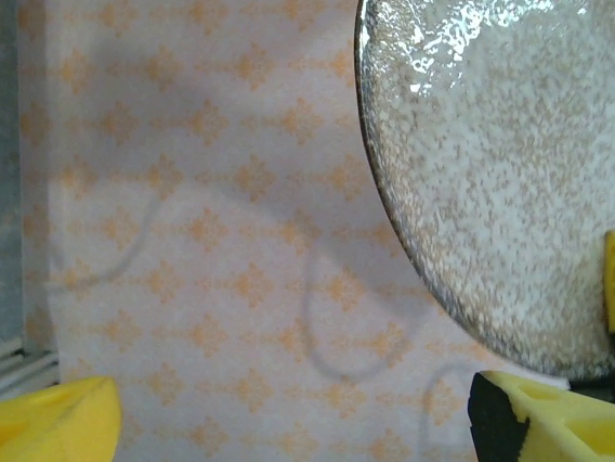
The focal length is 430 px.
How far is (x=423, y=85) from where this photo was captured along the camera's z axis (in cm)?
21.2

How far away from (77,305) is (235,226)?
25.6 cm

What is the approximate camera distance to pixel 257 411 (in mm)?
571

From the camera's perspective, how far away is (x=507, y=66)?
24.0 cm

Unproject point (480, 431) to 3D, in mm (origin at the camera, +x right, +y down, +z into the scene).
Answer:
(36, 42, 89)

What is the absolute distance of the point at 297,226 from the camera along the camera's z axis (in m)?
0.554

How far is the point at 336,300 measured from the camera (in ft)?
1.817

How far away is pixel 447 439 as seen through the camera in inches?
21.62

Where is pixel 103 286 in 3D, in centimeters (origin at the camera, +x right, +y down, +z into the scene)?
(-28.5, 7.8, 58.1)

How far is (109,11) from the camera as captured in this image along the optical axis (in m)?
0.560

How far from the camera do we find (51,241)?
0.583m

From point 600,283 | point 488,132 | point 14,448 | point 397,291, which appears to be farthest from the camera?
point 397,291

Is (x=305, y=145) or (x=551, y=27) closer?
(x=551, y=27)

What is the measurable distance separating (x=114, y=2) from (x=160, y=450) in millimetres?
617

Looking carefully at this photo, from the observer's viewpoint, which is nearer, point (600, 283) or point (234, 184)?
point (600, 283)

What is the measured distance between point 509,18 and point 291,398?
490 millimetres

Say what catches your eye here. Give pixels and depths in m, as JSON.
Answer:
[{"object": "wall", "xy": [201, 226], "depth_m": 0.565}]

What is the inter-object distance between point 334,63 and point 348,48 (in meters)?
0.025
